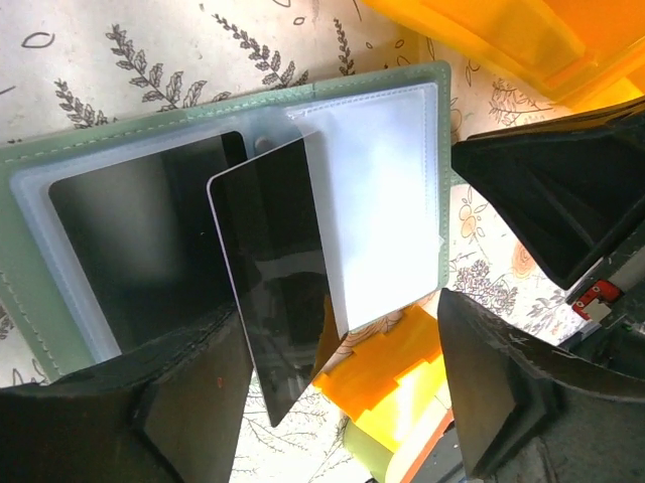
(1) Camera-to-spot at pixel x=5, y=354 range?
A: 12 centimeters
B: 3 centimeters
C: 6 centimeters
D: 2 centimeters
Solution: A
(2) depth of the spot at pixel x=445, y=27
A: 25 centimeters
B: 46 centimeters
C: 13 centimeters
D: 85 centimeters
Solution: C
(3) What's the distance to the spot at pixel x=239, y=296 from the camera position?
A: 2 centimeters
B: 13 centimeters
C: 4 centimeters
D: 7 centimeters
Solution: B
